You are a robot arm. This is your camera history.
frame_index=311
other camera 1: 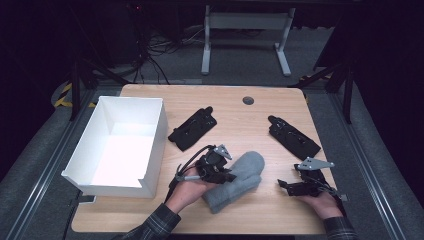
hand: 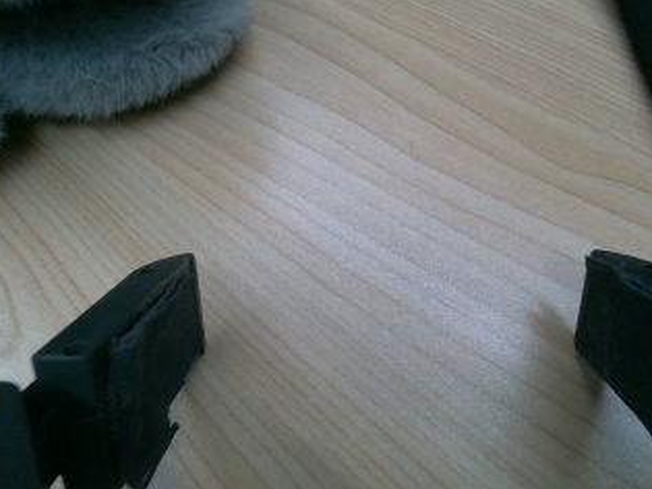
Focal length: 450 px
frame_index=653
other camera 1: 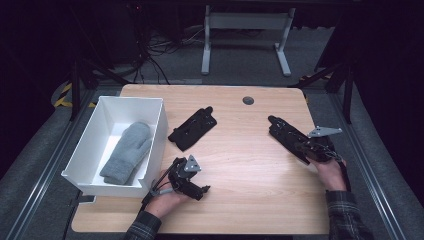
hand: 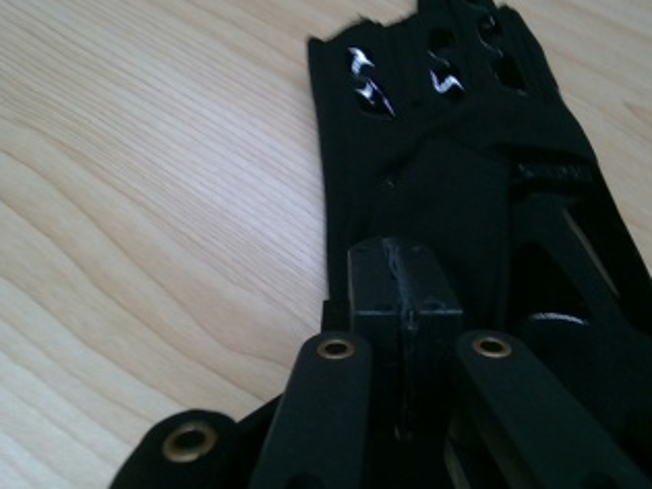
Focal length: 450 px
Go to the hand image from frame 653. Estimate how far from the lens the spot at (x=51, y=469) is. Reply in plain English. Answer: It's roughly 4.7 inches from the lens.
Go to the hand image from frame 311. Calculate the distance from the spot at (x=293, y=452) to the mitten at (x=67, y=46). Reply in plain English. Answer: Approximately 4.8 inches.
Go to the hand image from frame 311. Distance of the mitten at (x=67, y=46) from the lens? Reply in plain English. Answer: Its depth is about 5.0 inches.
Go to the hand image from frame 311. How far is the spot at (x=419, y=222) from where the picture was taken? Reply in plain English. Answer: It's about 4.5 inches away.
